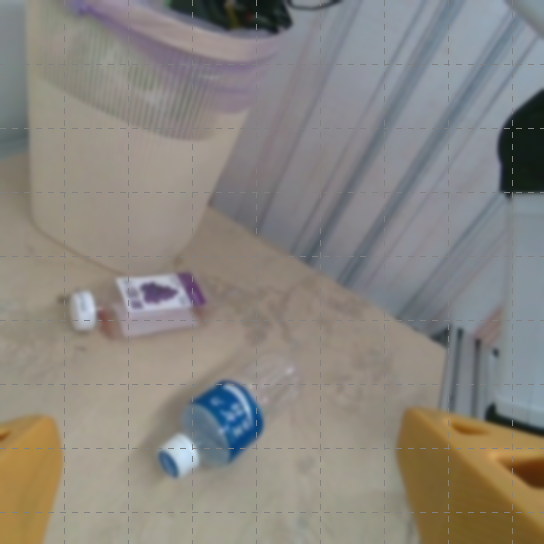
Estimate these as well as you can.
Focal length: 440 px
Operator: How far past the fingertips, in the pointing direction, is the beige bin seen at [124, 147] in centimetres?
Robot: 36.7 cm
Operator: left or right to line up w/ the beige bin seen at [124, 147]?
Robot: left
